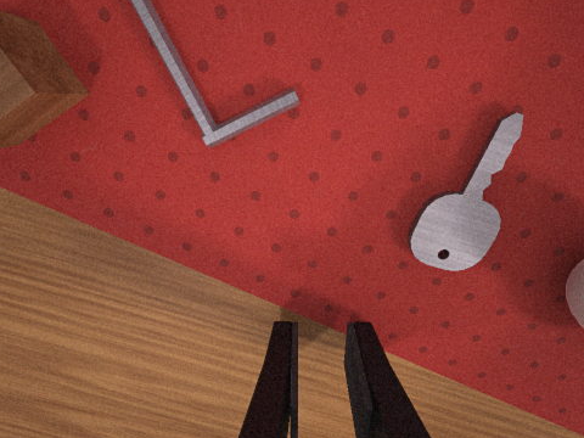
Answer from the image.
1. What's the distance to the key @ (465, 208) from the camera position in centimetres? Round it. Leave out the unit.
10
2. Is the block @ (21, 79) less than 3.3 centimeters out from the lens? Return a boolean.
False
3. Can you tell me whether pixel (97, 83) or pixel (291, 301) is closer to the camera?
pixel (97, 83)
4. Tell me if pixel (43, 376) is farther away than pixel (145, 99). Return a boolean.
True
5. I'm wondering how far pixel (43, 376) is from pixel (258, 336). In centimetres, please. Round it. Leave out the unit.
11
